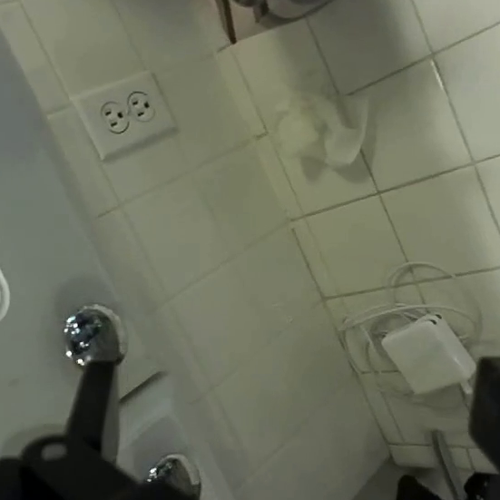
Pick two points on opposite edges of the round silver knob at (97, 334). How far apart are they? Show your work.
Physical size ≈ 2.6 cm
Edges: (65, 337), (123, 332)
Size in the image = √((123 − 65)² + (337 − 332)²) = 58 px
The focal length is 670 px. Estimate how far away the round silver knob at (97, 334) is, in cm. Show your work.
Distance = focal length × physical size ÷ size in the image = 670 × 2.6 ÷ 58 = 30.0 cm
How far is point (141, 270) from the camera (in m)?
0.697
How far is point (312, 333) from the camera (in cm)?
84.2
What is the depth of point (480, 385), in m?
0.158
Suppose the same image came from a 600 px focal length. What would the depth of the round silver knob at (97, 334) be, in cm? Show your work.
Distance = focal length × physical size ÷ size in the image = 600 × 2.6 ÷ 58 = 26.9 cm
